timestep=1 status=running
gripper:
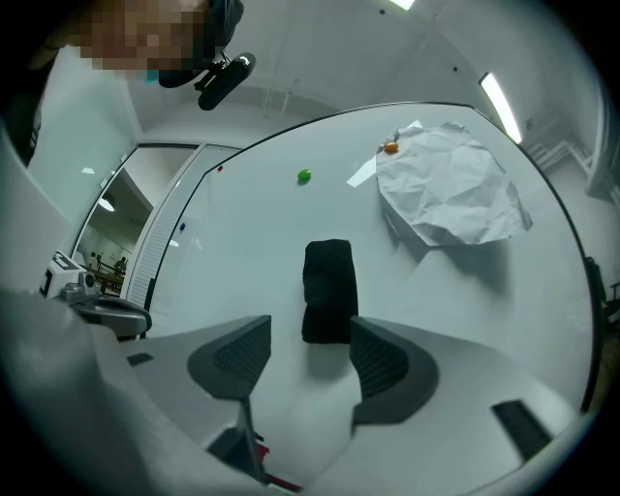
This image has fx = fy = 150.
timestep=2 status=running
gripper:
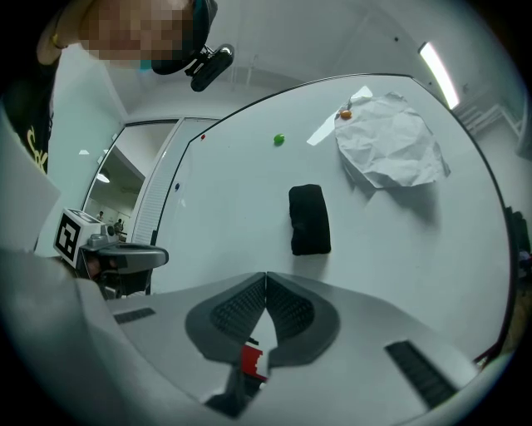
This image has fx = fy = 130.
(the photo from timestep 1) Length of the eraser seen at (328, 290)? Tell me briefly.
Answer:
About 109 mm, I think.
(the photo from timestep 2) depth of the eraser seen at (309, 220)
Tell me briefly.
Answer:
It's about 174 mm away.
